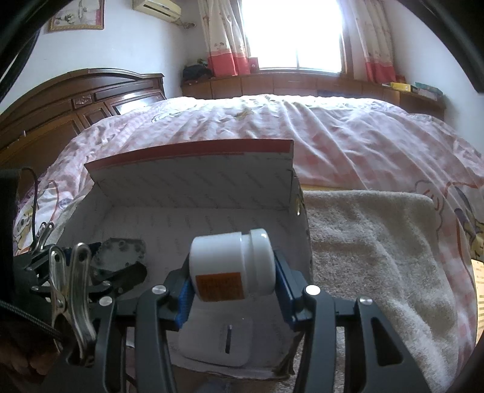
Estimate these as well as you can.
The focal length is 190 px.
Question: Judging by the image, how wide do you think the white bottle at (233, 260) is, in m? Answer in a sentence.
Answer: The real-world width of the white bottle at (233, 260) is close to 0.043 m.

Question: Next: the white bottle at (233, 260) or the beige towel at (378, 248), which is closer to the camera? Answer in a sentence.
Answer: Out of the white bottle at (233, 260) and the beige towel at (378, 248), closest to the camera is the white bottle.

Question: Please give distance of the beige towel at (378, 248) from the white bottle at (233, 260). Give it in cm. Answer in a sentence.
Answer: As the crow flies, the beige towel at (378, 248) to the white bottle at (233, 260) is 15.8 cm.

